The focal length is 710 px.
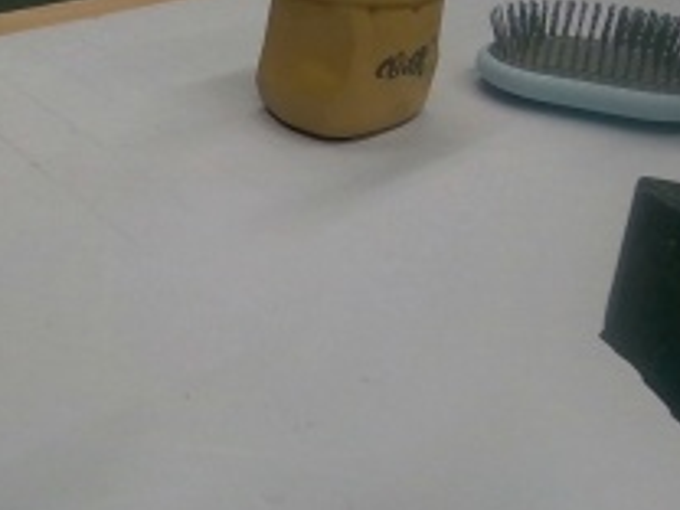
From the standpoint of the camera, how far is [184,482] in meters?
0.164

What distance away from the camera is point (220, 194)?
27.2 cm

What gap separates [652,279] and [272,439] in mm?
108

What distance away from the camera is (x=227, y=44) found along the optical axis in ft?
1.349

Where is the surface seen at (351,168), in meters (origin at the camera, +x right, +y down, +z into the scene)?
(0.004, -0.036, 0.301)

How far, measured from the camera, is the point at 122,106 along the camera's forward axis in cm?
32.9

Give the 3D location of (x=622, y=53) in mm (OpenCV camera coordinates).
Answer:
(142, -103, 381)

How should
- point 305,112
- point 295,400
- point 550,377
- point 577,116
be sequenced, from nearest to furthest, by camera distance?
point 295,400, point 550,377, point 305,112, point 577,116

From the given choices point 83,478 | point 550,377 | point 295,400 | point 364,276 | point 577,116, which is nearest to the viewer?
point 83,478

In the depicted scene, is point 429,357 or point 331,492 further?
point 429,357

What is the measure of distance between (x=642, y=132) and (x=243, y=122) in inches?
7.52

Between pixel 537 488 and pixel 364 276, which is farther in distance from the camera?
pixel 364 276

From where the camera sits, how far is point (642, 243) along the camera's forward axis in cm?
10.0

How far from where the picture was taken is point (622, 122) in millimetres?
366

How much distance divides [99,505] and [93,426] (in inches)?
0.93

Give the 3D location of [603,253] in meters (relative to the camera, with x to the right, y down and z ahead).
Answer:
(0.093, -0.001, 0.267)

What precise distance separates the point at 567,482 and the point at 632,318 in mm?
93

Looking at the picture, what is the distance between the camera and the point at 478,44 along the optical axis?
446mm

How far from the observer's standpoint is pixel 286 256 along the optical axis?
24.3 centimetres

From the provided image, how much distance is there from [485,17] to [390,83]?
20.9cm

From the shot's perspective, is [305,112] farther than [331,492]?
Yes

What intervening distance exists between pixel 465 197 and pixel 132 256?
0.440 feet

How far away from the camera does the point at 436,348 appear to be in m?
0.214
